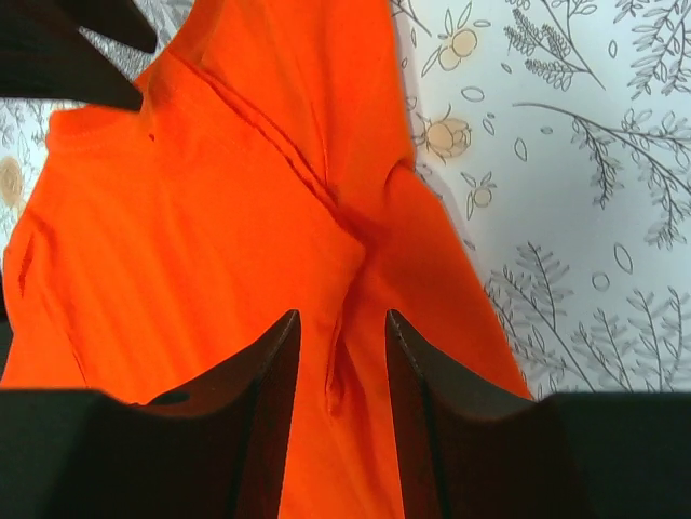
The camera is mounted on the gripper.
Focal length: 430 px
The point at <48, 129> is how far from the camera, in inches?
about 11.3 in
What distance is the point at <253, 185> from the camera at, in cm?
about 21.6 cm
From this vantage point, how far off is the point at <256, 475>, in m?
about 0.078 m
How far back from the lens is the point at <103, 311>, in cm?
about 29.6 cm
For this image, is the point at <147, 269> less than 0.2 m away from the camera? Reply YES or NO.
NO
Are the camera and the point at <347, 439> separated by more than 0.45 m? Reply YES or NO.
NO
